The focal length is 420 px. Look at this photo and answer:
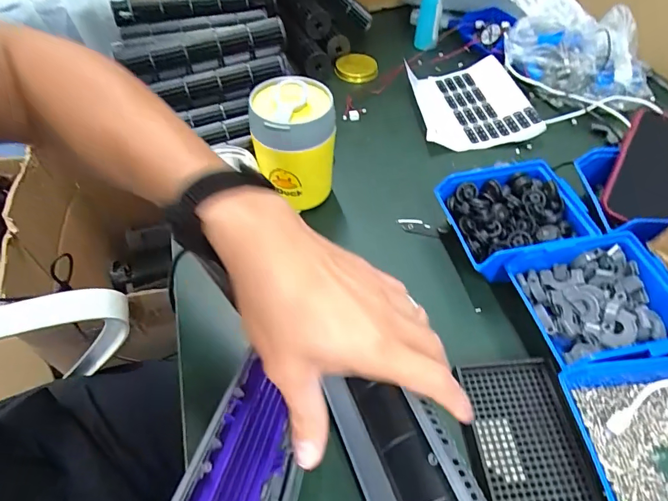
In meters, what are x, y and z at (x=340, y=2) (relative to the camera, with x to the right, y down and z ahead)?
(0.011, -0.430, 0.725)

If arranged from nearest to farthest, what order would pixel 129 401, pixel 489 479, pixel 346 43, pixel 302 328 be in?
pixel 302 328 → pixel 489 479 → pixel 129 401 → pixel 346 43

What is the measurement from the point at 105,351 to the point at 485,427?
1.736 ft

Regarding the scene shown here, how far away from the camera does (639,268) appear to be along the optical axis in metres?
0.406

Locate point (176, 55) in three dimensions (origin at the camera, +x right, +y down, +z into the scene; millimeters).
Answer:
(-223, -277, 594)

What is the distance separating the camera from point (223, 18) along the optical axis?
25.74 inches

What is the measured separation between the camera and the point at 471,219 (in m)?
0.455

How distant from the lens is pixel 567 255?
415mm

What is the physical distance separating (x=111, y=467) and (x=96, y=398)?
0.093 m

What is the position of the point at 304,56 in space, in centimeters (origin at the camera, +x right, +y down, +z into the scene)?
(-4.9, -31.7, 68.4)

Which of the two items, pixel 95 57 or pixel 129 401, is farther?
pixel 129 401

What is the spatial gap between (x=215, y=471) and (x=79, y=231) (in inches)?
46.92

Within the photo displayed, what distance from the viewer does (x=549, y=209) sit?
0.449 metres

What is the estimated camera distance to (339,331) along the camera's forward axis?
0.771ft

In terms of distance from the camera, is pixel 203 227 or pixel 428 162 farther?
pixel 428 162

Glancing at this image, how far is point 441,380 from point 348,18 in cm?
71.4

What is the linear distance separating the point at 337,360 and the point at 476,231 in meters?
0.265

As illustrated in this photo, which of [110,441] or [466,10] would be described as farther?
[466,10]

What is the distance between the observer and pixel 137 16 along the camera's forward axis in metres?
0.670

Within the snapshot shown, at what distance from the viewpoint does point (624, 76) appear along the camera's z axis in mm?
634

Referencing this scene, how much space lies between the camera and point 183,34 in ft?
2.040

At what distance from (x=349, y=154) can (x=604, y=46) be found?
408mm

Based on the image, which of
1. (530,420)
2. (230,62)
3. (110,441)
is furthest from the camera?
(230,62)
